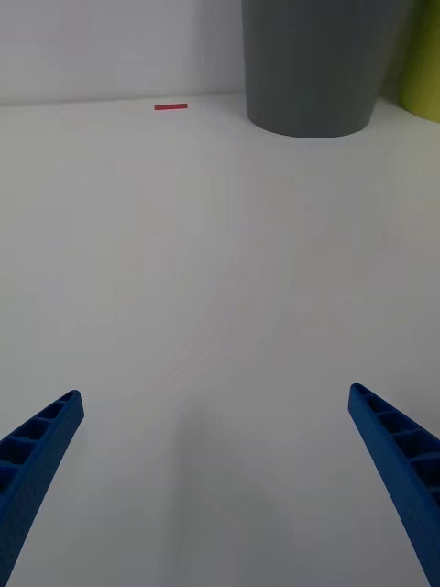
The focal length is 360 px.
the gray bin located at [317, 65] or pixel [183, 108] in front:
the gray bin located at [317, 65]
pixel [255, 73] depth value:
15.7in
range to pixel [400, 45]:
18.9in
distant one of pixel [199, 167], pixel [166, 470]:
pixel [199, 167]
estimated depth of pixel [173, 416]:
7.1in
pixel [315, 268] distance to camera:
10.1in
